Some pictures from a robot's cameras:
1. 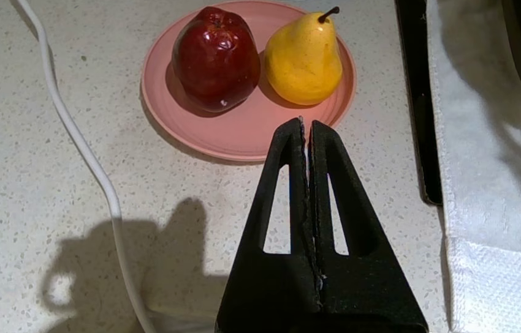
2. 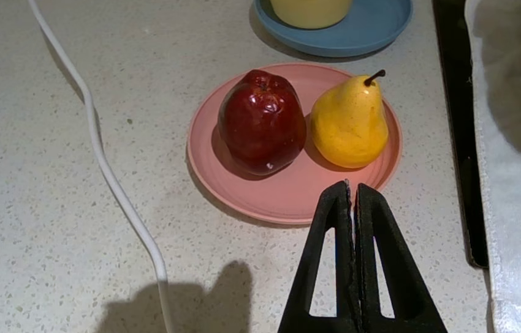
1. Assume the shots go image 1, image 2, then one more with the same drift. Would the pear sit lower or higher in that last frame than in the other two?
lower
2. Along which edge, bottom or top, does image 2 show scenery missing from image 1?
top
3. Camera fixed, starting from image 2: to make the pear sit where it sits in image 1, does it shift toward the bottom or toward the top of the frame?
toward the top
